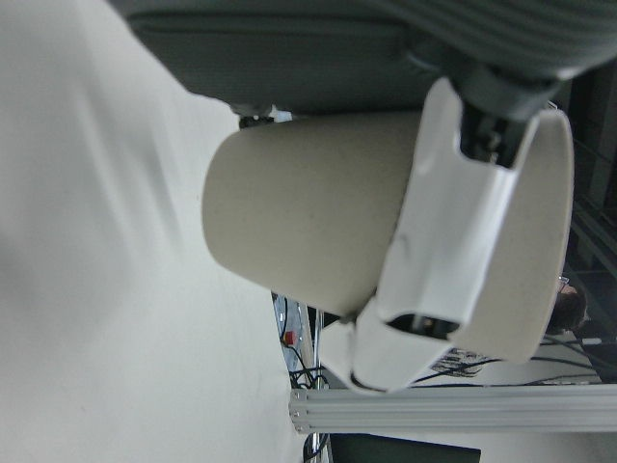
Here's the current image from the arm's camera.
Q: How far is the point at x=155, y=399 from where the picture was taken?
[A] 26.5cm [B] 16.6cm
A: A
Q: If I'm looking through this camera, how far away is the point at x=97, y=315?
[A] 40.4cm [B] 21.5cm
A: B
Q: what is distance of the point at x=333, y=355 to the camera
[A] 7.5cm [B] 11.8cm
A: B
Q: Checking: how far is the point at x=177, y=418 from my camera right now?
[A] 29.2cm [B] 44.8cm
A: A
Q: Could you estimate how far the point at x=290, y=385 is from the camera?
[A] 40.3cm [B] 67.2cm
A: B
Q: Which one is more in the foreground, the point at x=428, y=89 or the point at x=287, y=257?
[A] the point at x=428, y=89 [B] the point at x=287, y=257
A: A
Q: Find the distance between the point at x=287, y=257 and the point at x=428, y=89.
[A] 5.3cm [B] 2.8cm
A: A
